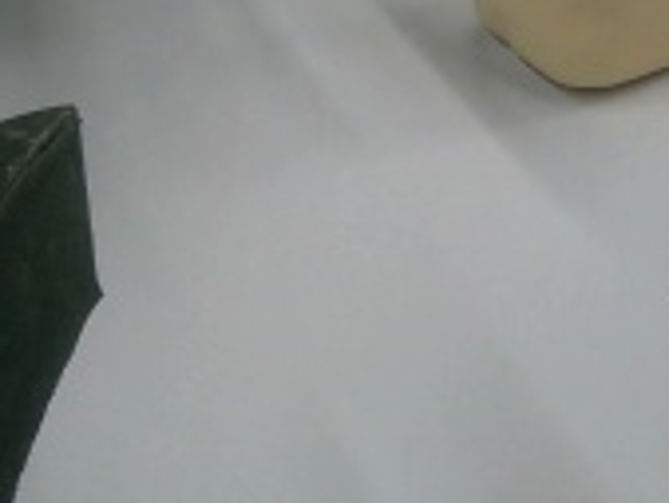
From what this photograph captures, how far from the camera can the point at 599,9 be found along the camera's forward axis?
11.24 inches

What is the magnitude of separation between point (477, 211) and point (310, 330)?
7.0 centimetres

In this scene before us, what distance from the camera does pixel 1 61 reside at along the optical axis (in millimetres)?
377

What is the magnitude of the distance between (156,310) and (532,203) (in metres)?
0.12

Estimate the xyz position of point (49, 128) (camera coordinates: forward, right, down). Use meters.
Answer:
(0.095, -0.032, -0.014)

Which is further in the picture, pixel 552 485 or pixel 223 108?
pixel 223 108

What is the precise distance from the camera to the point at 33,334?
0.09m

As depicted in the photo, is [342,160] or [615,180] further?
[342,160]

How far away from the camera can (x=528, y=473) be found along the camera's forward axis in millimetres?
213

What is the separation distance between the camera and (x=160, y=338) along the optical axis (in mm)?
255

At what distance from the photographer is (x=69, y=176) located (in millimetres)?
98

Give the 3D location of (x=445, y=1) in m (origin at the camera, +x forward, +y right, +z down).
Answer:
(0.376, 0.049, -0.111)

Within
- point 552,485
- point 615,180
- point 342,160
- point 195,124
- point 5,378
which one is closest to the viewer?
point 5,378

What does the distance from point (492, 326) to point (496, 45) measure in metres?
0.15

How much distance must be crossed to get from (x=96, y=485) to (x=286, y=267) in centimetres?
8.5

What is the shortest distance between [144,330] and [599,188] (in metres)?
0.15

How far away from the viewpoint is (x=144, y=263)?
27.8cm

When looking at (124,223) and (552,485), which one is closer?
(552,485)

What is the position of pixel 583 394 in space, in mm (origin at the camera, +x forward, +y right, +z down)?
(227, 65, 37)

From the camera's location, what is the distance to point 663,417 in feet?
0.72

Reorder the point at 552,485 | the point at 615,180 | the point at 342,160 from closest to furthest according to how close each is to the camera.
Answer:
the point at 552,485 → the point at 615,180 → the point at 342,160

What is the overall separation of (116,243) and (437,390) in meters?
0.12

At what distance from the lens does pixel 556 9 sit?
0.961 feet
